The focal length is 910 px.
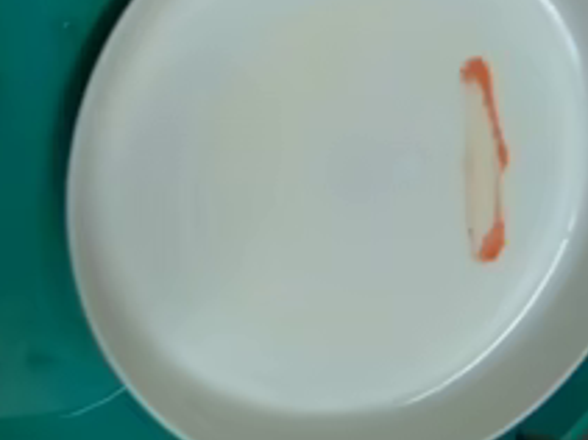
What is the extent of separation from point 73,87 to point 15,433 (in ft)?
0.350

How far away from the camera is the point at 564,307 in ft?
1.041

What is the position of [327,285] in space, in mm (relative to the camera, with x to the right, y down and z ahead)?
(9, 20, 293)

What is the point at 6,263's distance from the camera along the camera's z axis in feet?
0.838

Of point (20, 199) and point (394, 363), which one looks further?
point (394, 363)

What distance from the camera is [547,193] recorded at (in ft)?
1.029

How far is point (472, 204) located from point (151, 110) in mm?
111

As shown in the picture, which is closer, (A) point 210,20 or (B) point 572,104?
(A) point 210,20

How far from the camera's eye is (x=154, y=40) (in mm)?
247

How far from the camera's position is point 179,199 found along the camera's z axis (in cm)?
26.6

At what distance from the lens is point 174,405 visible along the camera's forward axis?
27.1 cm

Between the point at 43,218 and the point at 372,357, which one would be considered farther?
the point at 372,357

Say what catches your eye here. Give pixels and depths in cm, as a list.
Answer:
- plates [366, 165]: 28.8 cm

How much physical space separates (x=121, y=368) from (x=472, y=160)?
12.9 centimetres

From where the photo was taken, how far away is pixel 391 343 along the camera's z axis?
30.7 cm

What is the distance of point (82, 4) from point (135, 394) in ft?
0.366

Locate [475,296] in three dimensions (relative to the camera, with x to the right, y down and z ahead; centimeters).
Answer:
(5.7, 2.4, 31.4)

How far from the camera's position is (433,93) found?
289 millimetres
